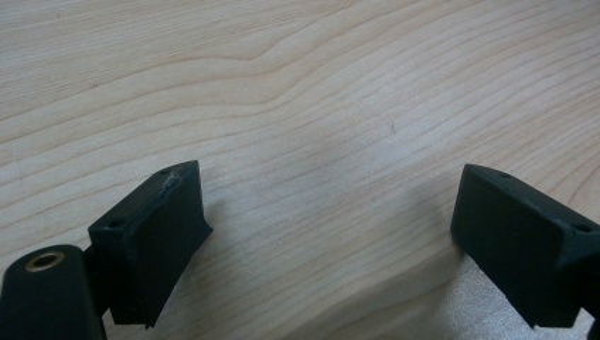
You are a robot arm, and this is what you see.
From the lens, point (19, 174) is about 0.109 m away.
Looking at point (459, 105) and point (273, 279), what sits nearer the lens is point (273, 279).
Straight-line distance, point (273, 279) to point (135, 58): 0.112 m.
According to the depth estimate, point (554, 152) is 0.113 m from the camera.
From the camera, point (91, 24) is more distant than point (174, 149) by 0.030 m.
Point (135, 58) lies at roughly 0.134 m from the camera.
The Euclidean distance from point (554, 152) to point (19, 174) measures 0.195 m.
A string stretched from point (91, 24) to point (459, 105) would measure 0.169 m.
